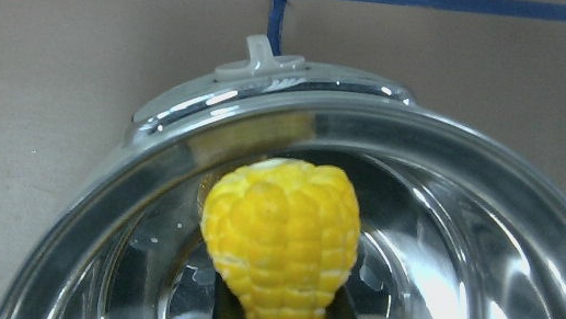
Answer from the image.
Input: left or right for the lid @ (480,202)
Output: right
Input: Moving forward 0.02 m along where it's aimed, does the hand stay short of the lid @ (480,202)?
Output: yes
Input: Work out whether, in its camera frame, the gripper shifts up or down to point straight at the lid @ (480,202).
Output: up
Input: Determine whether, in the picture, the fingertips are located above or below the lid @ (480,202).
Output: below
